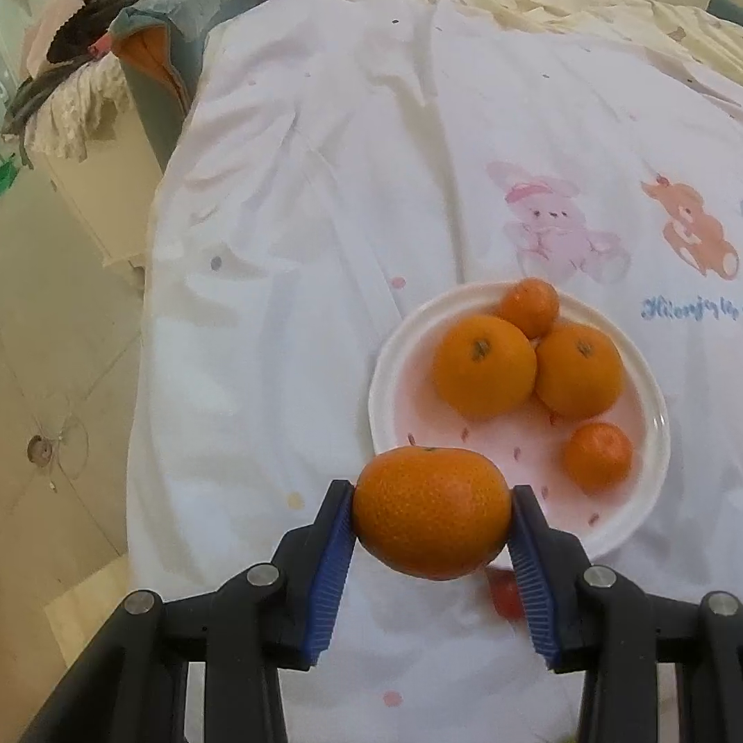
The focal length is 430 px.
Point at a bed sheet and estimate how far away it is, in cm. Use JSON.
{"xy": [375, 152], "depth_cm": 36.6}
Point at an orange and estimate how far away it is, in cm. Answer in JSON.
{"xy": [432, 512], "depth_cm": 9.9}
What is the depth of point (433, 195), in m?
0.346
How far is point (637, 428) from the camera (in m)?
0.273
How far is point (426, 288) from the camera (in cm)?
31.0
